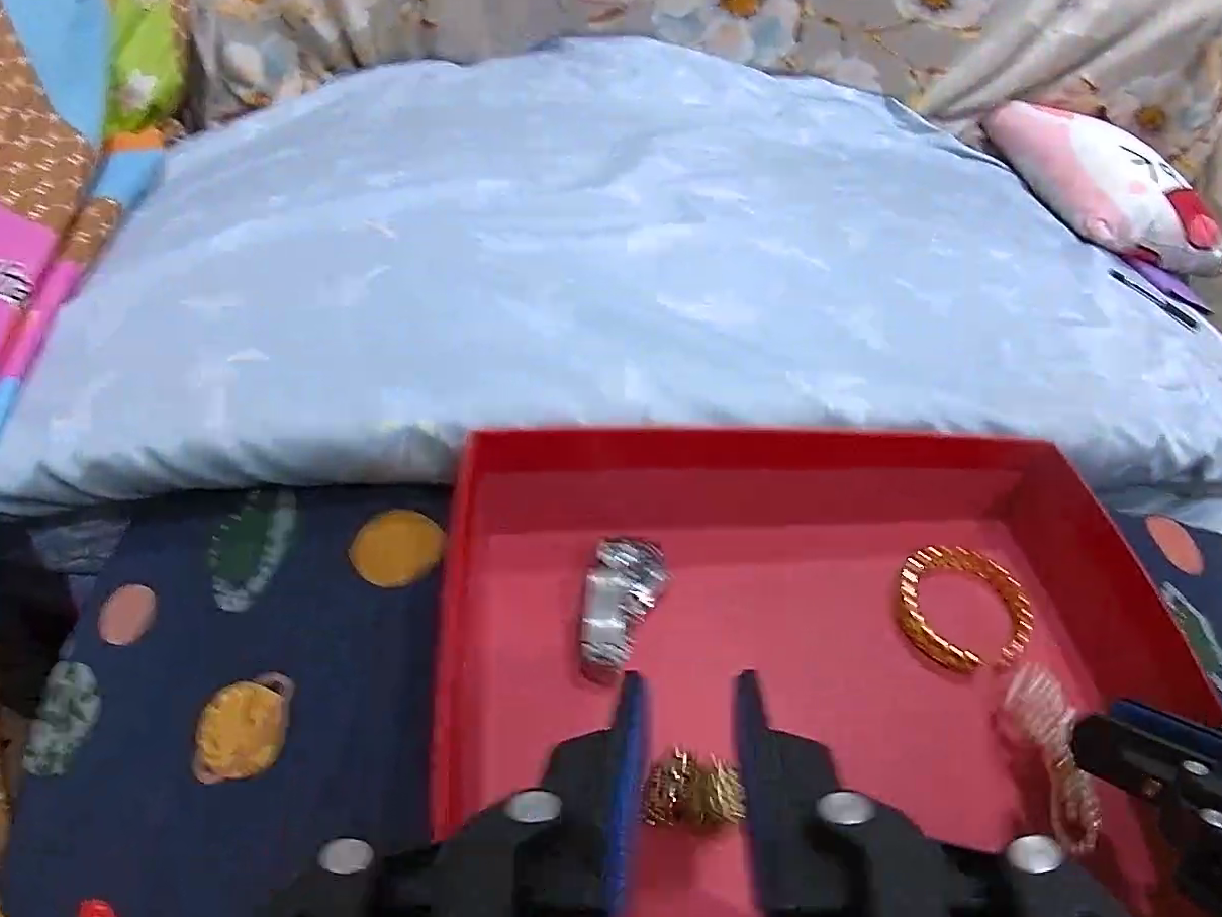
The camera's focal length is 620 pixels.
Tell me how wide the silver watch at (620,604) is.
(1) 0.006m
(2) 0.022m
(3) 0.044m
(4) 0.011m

(2)

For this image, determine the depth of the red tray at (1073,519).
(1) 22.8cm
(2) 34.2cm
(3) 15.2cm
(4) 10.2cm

(1)

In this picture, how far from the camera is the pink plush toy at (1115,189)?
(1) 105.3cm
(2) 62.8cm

(2)

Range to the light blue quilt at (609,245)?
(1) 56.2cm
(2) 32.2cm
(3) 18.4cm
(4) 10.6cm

(2)

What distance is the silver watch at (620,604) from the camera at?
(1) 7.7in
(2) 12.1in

(1)

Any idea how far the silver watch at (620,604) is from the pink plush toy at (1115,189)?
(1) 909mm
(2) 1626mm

(1)

